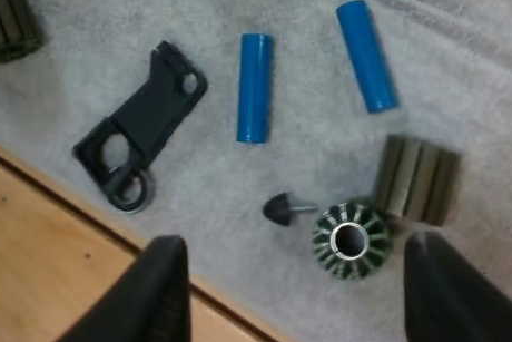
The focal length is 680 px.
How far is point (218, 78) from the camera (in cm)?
41.9
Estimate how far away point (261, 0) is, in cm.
41.8
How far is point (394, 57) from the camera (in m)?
0.394
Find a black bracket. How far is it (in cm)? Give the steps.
Pixel: (148, 117)
Edge pixels: (99, 188), (197, 70)
Span in the image = sqrt((197 - 99)^2 + (188 - 70)^2) = 153 px
Actual span ≈ 9.2 cm
Distance = focal length * actual span / span in the image = 680 * 9.2 / 153 = 40.9 cm
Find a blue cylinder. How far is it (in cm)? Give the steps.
Pixel: (374, 78)
Edge pixels: (349, 3), (383, 110)
Span in the image = sqrt((383 - 349)^2 + (110 - 3)^2) = 112 px
Actual span ≈ 6.5 cm
Distance = focal length * actual span / span in the image = 680 * 6.5 / 112 = 39.5 cm
